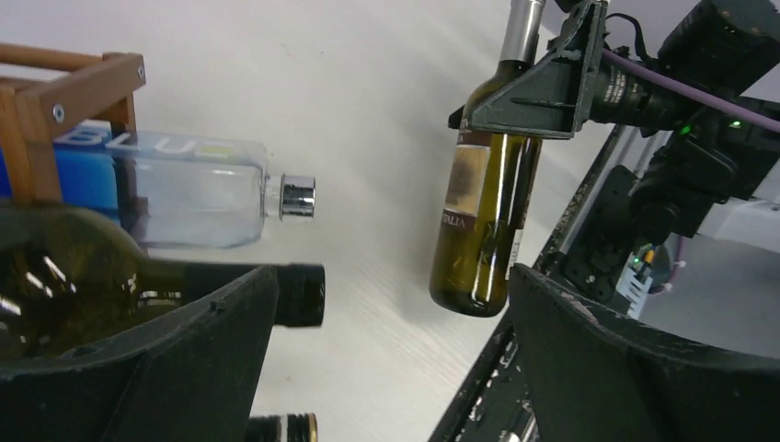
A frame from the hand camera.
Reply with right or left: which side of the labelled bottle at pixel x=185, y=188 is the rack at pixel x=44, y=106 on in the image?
Left

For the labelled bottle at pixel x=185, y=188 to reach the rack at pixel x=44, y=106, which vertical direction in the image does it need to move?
Up

